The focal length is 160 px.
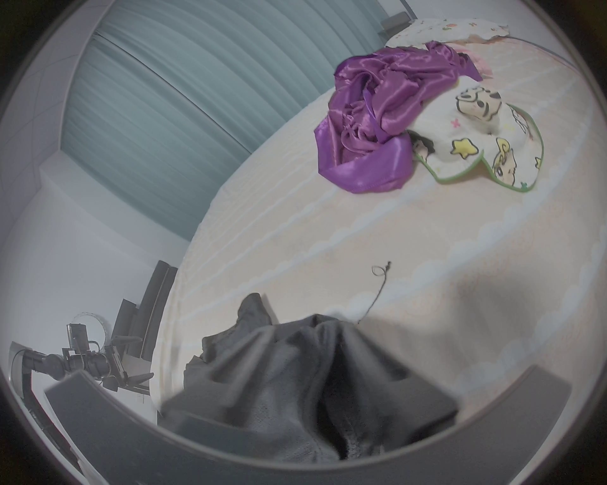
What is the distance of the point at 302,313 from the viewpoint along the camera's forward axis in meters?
0.153

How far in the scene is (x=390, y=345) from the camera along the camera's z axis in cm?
9.3

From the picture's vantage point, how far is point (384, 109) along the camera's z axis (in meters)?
0.118

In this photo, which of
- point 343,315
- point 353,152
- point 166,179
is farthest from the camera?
point 166,179

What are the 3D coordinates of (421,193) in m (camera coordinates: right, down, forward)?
(0.112, -0.047, 0.131)

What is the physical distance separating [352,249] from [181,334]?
1.529 feet

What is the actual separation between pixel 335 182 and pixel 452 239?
0.147 meters

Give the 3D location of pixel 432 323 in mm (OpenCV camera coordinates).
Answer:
(84, 52, 82)

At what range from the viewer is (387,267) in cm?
12.3

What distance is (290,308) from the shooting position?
0.543ft

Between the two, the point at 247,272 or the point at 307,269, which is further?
the point at 247,272

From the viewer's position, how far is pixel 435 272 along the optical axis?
9.6 centimetres

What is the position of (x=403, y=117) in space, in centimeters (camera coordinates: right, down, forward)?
(8.7, -11.0, 10.7)

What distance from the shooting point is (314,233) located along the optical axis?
201 mm

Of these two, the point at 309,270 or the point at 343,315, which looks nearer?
the point at 343,315

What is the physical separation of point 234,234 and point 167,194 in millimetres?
1863

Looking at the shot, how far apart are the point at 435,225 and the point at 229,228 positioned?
0.456 metres

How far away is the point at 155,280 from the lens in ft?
5.041

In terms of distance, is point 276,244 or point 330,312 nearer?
point 330,312

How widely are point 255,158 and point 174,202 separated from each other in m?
1.468

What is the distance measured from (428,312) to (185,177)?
201.0 centimetres

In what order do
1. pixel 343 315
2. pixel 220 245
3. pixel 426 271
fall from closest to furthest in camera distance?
pixel 426 271
pixel 343 315
pixel 220 245

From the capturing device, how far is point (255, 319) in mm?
173
